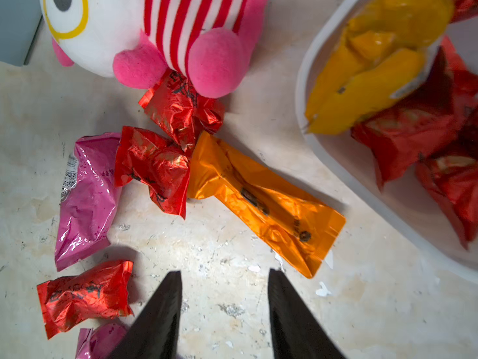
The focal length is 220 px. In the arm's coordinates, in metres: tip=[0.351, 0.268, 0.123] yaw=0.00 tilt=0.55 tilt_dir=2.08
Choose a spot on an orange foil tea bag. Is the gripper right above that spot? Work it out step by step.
Orange foil tea bag: pixel (290, 219)
Where the gripper would land: (245, 225)
Gap right in the image ≈ 0.035 m
Gap up in the image ≈ 0.008 m
Image right, in the arm's axes = (cos(yaw), sin(yaw)) = (cos(0.00), sin(0.00)) = (1.000, 0.000)
Image up, in the arm's axes = (-sin(yaw), cos(yaw)) = (0.000, 1.000)
Move = gap right * image right + gap up * image up = 0.035 * (1.000, 0.000) + 0.008 * (0.000, 1.000) = (0.035, 0.008) m
Goal = tip + move = (0.351, 0.268) + (0.035, 0.008) = (0.386, 0.276) m
Length of the move = sqrt(0.035^2 + 0.008^2) = 0.036 m
Lined up (within 0.02 m)? 0.036 >= 0.02, so no
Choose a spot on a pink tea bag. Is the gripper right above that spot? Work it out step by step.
Pink tea bag: pixel (89, 196)
Where the gripper would land: (245, 225)
Gap right in the image ≈ -0.143 m
Gap up in the image ≈ 0.019 m
Image right, in the arm's axes = (cos(yaw), sin(yaw)) = (cos(0.00), sin(0.00)) = (1.000, 0.000)
Image up, in the arm's axes = (-sin(yaw), cos(yaw)) = (0.000, 1.000)
Move = gap right * image right + gap up * image up = -0.143 * (1.000, 0.000) + 0.019 * (0.000, 1.000) = (-0.143, 0.019) m
Goal = tip + move = (0.351, 0.268) + (-0.143, 0.019) = (0.208, 0.287) m
Length of the move = sqrt((-0.143)^2 + 0.019^2) = 0.144 m
Lined up (within 0.02 m)? 0.144 >= 0.02, so no
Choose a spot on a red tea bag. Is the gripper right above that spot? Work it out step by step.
Red tea bag: pixel (150, 161)
Where the gripper would land: (245, 225)
Gap right in the image ≈ -0.082 m
Gap up in the image ≈ 0.051 m
Image right, in the arm's axes = (cos(yaw), sin(yaw)) = (cos(0.00), sin(0.00)) = (1.000, 0.000)
Image up, in the arm's axes = (-sin(yaw), cos(yaw)) = (0.000, 1.000)
Move = gap right * image right + gap up * image up = -0.082 * (1.000, 0.000) + 0.051 * (0.000, 1.000) = (-0.082, 0.051) m
Goal = tip + move = (0.351, 0.268) + (-0.082, 0.051) = (0.269, 0.319) m
Length of the move = sqrt((-0.082)^2 + 0.051^2) = 0.097 m
Lined up (within 0.02 m)? 0.097 >= 0.02, so no
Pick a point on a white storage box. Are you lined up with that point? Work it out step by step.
White storage box: pixel (472, 36)
Where the gripper would land: (245, 225)
Gap right in the image ≈ 0.156 m
Gap up in the image ≈ 0.134 m
Image right, in the arm's axes = (cos(yaw), sin(yaw)) = (cos(0.00), sin(0.00)) = (1.000, 0.000)
Image up, in the arm's axes = (-sin(yaw), cos(yaw)) = (0.000, 1.000)
Move = gap right * image right + gap up * image up = 0.156 * (1.000, 0.000) + 0.134 * (0.000, 1.000) = (0.156, 0.134) m
Goal = tip + move = (0.351, 0.268) + (0.156, 0.134) = (0.507, 0.402) m
Length of the move = sqrt(0.156^2 + 0.134^2) = 0.206 m
Lined up (within 0.02 m)? 0.206 >= 0.02, so no
